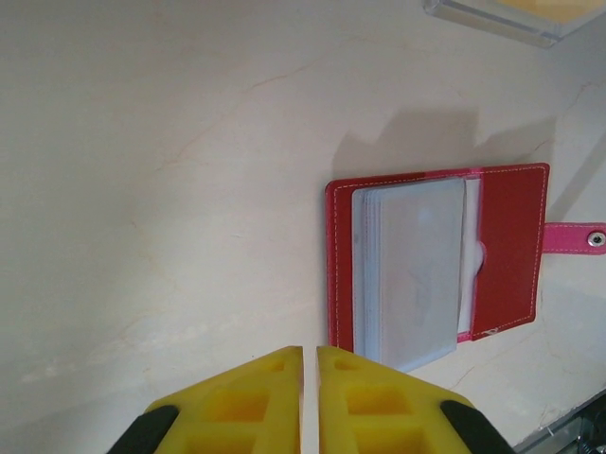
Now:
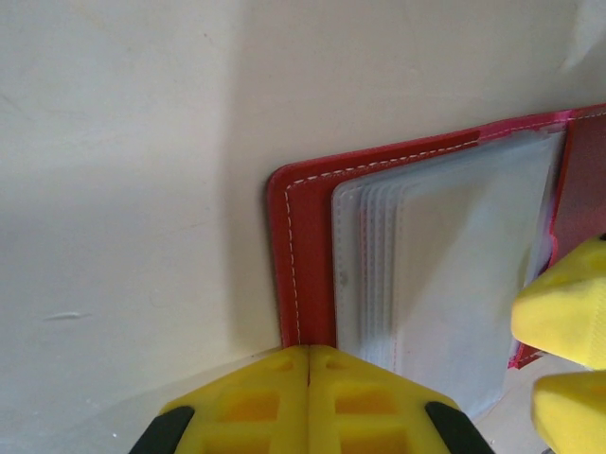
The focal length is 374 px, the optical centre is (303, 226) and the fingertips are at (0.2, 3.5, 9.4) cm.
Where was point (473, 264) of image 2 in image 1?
[428, 245]
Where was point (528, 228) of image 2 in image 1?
[456, 229]
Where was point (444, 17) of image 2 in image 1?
[404, 119]
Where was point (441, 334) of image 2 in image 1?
[413, 286]
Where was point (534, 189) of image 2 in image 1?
[458, 206]
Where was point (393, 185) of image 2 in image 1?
[378, 191]
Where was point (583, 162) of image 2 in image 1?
[492, 198]
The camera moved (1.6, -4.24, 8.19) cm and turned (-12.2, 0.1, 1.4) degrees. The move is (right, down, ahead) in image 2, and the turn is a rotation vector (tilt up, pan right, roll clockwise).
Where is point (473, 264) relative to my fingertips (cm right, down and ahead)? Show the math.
Same point in image 1: (428, 245)
Lens distortion: small
With the camera's turn undone = (428, 245) rotated by (12.2, -0.1, -1.4) degrees = (428, 162)
Shift in y = 162 − 264 = -102 px
Pixels from centre = 162 − 226 = -64 px
Depth = (focal length × move down − pixels from centre × move ahead) / shift = (374 × (-4.24) − (-64) × 8.19) / (-102) = (-1585.76 − (-524.16)) / (-102) = -1061.6 / (-102) = 10.4 cm
Right of the camera = (x − centre x) × depth / focal length = (473 − 303) × 10.4 / 374 = 4.7 cm
Down from the camera = (y − centre y) × depth / focal length = (264 − 226) × 10.4 / 374 = 1.1 cm
From the fingertips = (right, down, depth) − fingertips = (4.7, 1.1, 10.4) − (0.2, 3.5, 9.4) = (4.5, -2.4, 1.0) cm
Would closing now pinch that exact spot? no
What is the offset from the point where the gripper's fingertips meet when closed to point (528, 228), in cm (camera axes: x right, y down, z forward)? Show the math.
Same point in image 1: (456, 229)
Lens distortion: small
With the camera's turn undone = (456, 229) rotated by (12.2, -0.1, -1.4) degrees = (458, 144)
Shift in y = 144 − 228 = -84 px
Pixels from centre = 144 − 226 = -82 px
Depth = (focal length × move down − pixels from centre × move ahead) / shift = (374 × (-4.24) − (-82) × 8.19) / (-84) = (-1585.76 − (-671.58)) / (-84) = -914.18 / (-84) = 10.9 cm
Right of the camera = (x − centre x) × depth / focal length = (528 − 303) × 10.9 / 374 = 6.6 cm
Down from the camera = (y − centre y) × depth / focal length = (228 − 226) × 10.9 / 374 = 0.1 cm
From the fingertips = (right, down, depth) − fingertips = (6.6, 0.1, 10.9) − (0.2, 3.5, 9.4) = (6.4, -3.4, 1.5) cm
Would closing now pinch that exact spot? no
